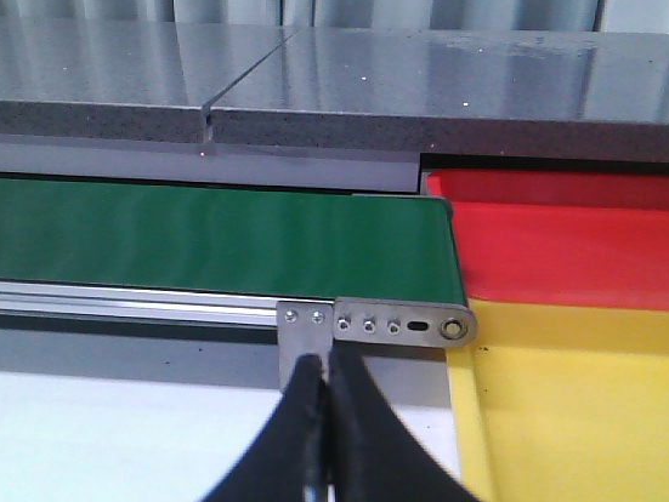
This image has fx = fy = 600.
### Of the spot at pixel 525,406 and the spot at pixel 367,176, which is a longer way from the camera? Answer in a sentence.
Given the spot at pixel 525,406 and the spot at pixel 367,176, the farther one from the lens is the spot at pixel 367,176.

### Seen from the camera, which is farther off, the spot at pixel 243,331 or the spot at pixel 335,318? Answer in a sentence.
In this photo, of the spot at pixel 243,331 and the spot at pixel 335,318, the more distant one is the spot at pixel 243,331.

### Give me the range from the camera to the spot at pixel 219,364. Roughly is fine. Answer in a sentence.
The distance from the camera to the spot at pixel 219,364 is 0.40m.

### Judge whether the spot at pixel 616,273 lies more than 1.1m away from the camera.
no

### the depth at the spot at pixel 426,247? Roughly is fine. Answer in a sentence.
The spot at pixel 426,247 has a depth from the camera of 0.40m.

### I need the actual distance from the spot at pixel 335,318 to the spot at pixel 426,247, not the on-screen one. Roughly is fine. Answer in a sentence.
The spot at pixel 335,318 and the spot at pixel 426,247 sit about 0.09m from each other.

